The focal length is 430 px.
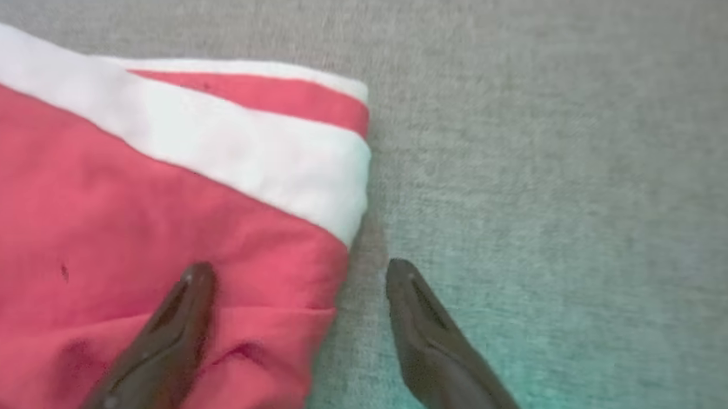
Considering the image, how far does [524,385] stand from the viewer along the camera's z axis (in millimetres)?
100

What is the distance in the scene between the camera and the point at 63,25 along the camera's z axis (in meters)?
0.146

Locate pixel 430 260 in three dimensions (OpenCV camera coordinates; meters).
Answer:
(0.016, 0.014, 0.110)

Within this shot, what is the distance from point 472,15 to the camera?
137 millimetres

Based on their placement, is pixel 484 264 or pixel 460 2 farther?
pixel 460 2

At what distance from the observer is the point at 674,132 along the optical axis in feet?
0.398

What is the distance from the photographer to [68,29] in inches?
5.68

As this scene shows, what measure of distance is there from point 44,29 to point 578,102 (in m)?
0.179

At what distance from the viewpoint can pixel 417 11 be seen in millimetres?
139

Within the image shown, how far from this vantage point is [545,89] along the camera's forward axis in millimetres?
127

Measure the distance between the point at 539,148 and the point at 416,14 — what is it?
0.055 meters

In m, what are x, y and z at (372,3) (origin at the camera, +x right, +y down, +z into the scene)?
(0.002, -0.063, 0.141)

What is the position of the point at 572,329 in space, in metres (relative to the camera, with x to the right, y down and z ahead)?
(0.047, 0.029, 0.104)

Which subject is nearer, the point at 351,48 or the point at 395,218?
the point at 395,218

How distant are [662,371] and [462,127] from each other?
7.3cm

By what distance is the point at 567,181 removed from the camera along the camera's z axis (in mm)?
117

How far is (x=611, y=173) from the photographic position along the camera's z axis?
117 mm

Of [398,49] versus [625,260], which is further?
[398,49]

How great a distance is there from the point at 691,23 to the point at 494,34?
5.3cm

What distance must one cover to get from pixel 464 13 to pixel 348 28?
3.4cm

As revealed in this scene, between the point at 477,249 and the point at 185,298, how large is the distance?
70 mm
